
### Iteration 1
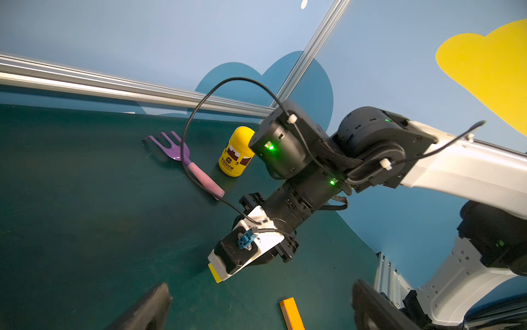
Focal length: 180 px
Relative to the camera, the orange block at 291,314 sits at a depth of 33 centimetres.
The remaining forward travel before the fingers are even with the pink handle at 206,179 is 29 centimetres.
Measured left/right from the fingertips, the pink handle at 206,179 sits 12 centimetres to the left.
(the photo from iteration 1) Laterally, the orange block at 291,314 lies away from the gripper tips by 6 centimetres to the right.

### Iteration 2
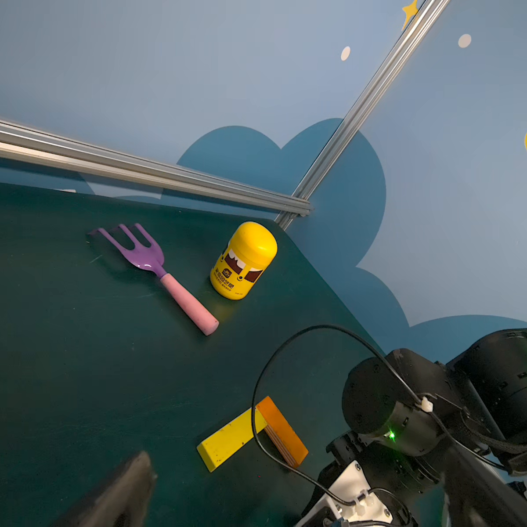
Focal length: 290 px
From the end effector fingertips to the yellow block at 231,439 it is 26 centimetres.

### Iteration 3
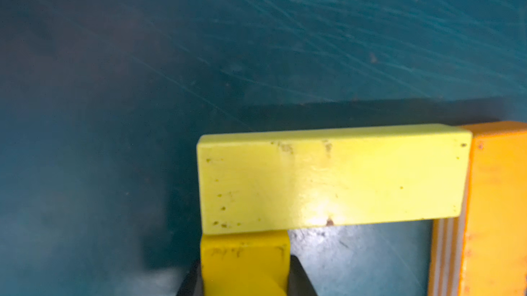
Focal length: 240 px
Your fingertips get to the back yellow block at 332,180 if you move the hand 3 centimetres to the right, 4 centimetres up and 0 centimetres back.

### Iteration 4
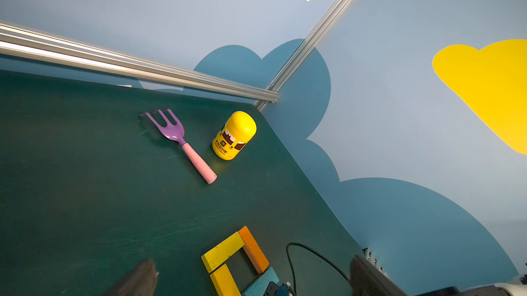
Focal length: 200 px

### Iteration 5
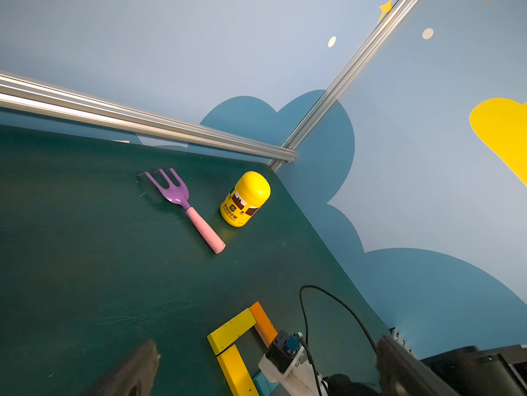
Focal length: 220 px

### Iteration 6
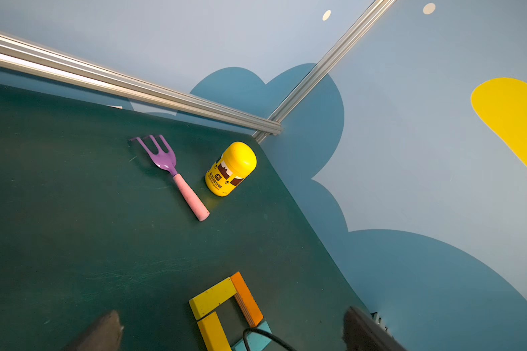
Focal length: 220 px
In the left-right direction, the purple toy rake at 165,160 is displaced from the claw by 13 centimetres to the left.
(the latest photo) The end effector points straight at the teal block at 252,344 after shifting 3 centimetres to the right and 29 centimetres down.
